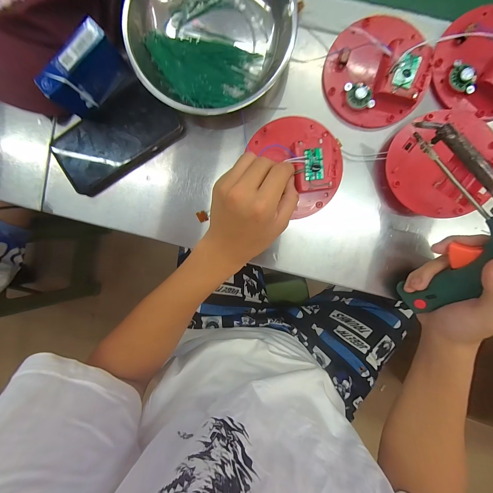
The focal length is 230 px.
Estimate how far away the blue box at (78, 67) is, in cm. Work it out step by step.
Edge pixels: (47, 98), (111, 42)
True size parallel to the image plane ≈ 9.8 cm
Apparent size = √((111 - 47)² + (98 - 42)²) = 85 px
Depth = focal length × true size / apparent size = 230 × 9.8 / 85 = 26.5 cm
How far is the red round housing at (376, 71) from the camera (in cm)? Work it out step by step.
Edge pixels: (377, 15), (377, 128)
True size parallel to the image plane ≈ 13.4 cm
Apparent size = 128 - 15 = 113 px
Depth = focal length × true size / apparent size = 230 × 13.4 / 113 = 27.3 cm
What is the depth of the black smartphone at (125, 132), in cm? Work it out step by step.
Edge pixels: (72, 187), (179, 113)
True size parallel to the image plane ≈ 16.6 cm
Apparent size = √((179 - 72)² + (187 - 113)²) = 130 px
Depth = focal length × true size / apparent size = 230 × 16.6 / 130 = 29.4 cm
